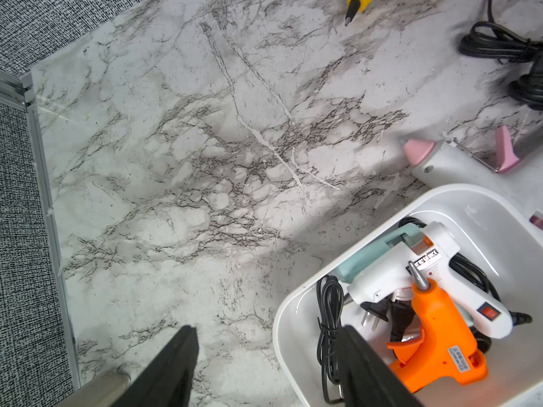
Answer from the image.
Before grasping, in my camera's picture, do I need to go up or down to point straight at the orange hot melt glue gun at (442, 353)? Down.
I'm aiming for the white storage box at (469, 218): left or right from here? Right.
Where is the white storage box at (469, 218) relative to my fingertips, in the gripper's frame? Right: 203 mm, then down: 22 mm, then forward: 134 mm.
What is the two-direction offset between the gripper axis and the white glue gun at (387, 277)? Right: 113 mm, then down: 59 mm.
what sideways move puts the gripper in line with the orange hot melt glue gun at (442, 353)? Right: 154 mm.
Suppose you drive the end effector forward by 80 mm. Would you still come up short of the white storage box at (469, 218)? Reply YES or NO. YES.
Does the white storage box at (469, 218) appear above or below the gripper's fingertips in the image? Above.
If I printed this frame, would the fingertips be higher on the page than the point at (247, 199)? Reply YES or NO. NO.
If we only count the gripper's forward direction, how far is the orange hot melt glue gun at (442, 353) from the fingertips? 59 mm.
